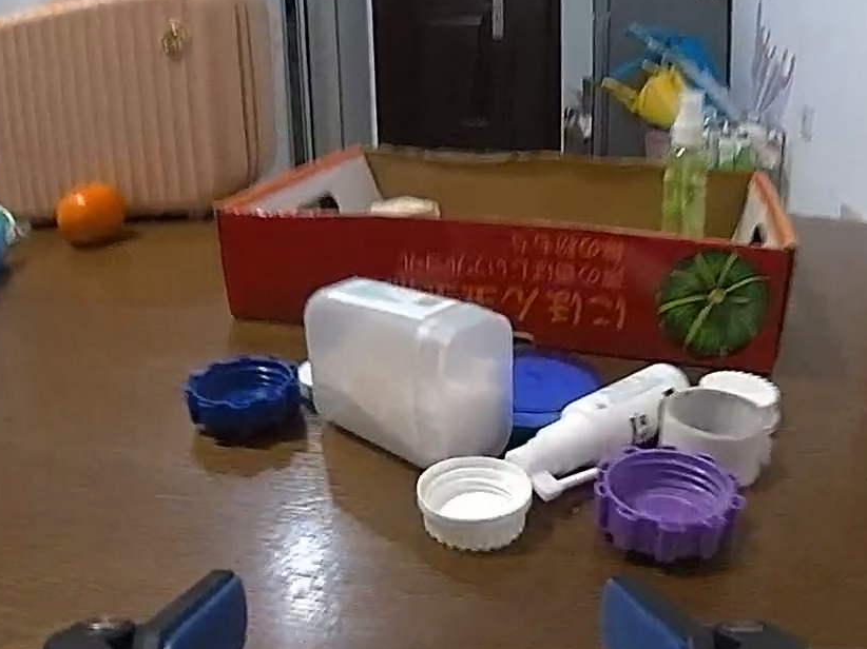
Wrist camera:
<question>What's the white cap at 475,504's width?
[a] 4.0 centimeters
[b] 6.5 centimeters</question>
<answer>[a]</answer>
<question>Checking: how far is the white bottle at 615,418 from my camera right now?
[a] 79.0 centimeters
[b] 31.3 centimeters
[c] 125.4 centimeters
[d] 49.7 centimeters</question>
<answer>[b]</answer>
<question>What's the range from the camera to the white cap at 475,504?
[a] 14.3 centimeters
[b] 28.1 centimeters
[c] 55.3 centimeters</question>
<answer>[b]</answer>
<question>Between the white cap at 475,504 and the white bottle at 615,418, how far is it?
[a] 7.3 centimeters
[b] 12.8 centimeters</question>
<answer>[a]</answer>
